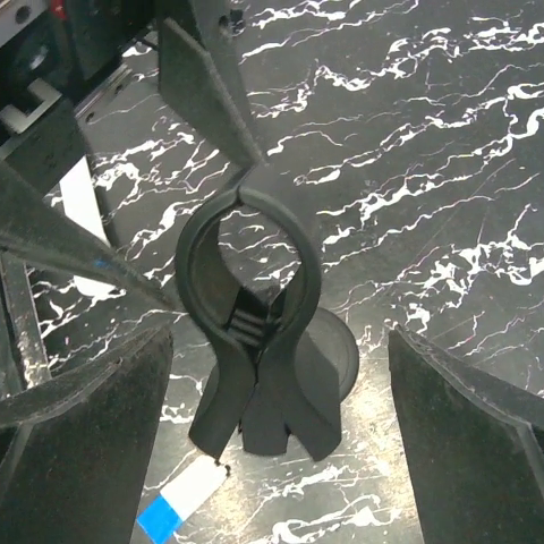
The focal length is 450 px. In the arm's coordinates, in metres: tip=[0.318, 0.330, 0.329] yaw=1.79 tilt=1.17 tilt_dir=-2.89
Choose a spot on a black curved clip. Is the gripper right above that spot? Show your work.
Black curved clip: at (271, 390)
Spot straight below the gripper: (278, 335)
Error right in the image ≈ -0.003 m
Error up in the image ≈ -0.018 m
Image right, in the arm's axes = (cos(yaw), sin(yaw)) = (cos(1.79), sin(1.79)) = (-0.217, 0.976)
Image up, in the arm's axes = (-sin(yaw), cos(yaw)) = (-0.976, -0.217)
Move = error right × image right + error up × image up = -0.003 × (-0.217, 0.976) + (-0.018) × (-0.976, -0.217) = (0.018, 0.001) m
New position = tip + move = (0.318, 0.330) + (0.018, 0.001) = (0.336, 0.331) m
Distance to move = √(0.018² + 0.001²) = 0.018 m
Lined up (within 0.02 m)? 0.018 < 0.02, so yes
